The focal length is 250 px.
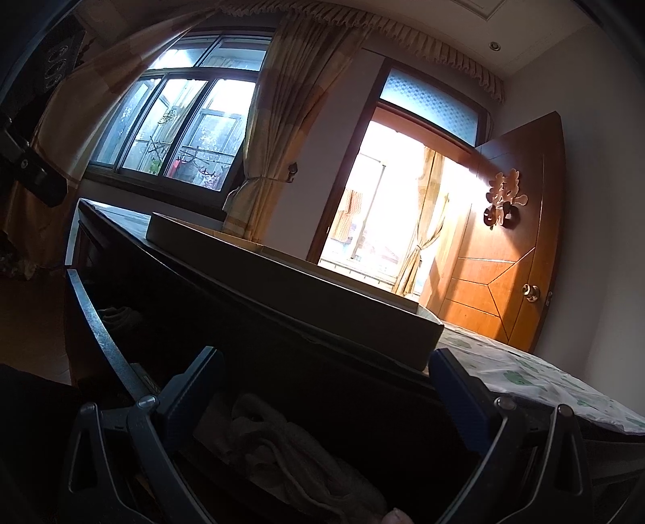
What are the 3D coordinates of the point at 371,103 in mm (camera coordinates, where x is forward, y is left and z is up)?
(1219, -279, 1058)

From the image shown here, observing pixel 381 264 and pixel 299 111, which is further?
pixel 381 264

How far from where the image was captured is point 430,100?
1.262m

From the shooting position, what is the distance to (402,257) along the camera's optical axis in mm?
2950

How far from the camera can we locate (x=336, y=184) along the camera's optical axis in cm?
125.0

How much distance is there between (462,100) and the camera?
1.248 m

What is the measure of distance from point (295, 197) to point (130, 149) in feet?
4.618

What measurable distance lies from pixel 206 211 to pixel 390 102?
1.292m

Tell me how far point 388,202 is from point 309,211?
193.3 cm

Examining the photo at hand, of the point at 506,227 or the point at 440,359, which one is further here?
the point at 506,227

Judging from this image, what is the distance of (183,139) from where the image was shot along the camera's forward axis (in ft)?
4.103

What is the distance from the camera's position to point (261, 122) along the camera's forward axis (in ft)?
3.529

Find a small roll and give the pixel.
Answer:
[119, 316]

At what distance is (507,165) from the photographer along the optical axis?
0.975 metres

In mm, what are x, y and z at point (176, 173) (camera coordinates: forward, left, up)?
(1268, 948, 665)

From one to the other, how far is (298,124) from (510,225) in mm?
1177

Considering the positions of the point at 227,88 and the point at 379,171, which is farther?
the point at 379,171

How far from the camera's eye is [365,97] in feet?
3.968

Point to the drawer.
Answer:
[101, 334]
